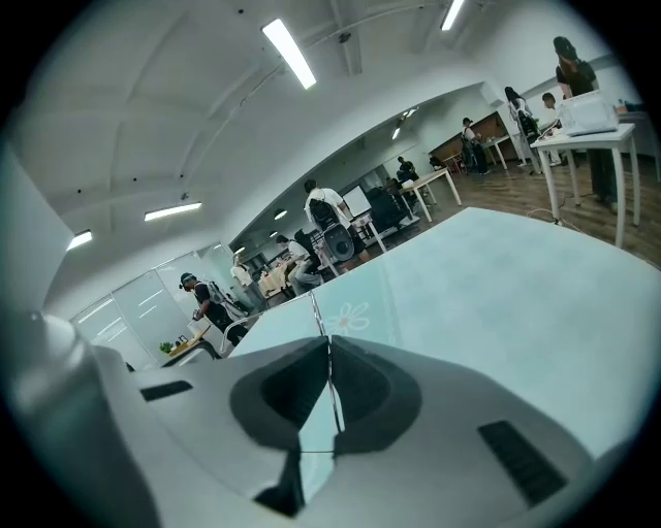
- What's the camera's distance to the surface at column 282, row 226 (m)? Return JSON.
- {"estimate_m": 4.82}
- Let me know the depth of the surface at column 247, row 140. Report lengths in m. Return JSON.
- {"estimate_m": 2.77}
- At what distance from the camera does the surface at column 305, row 263 appear (m)? Return JSON.
- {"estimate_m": 2.79}
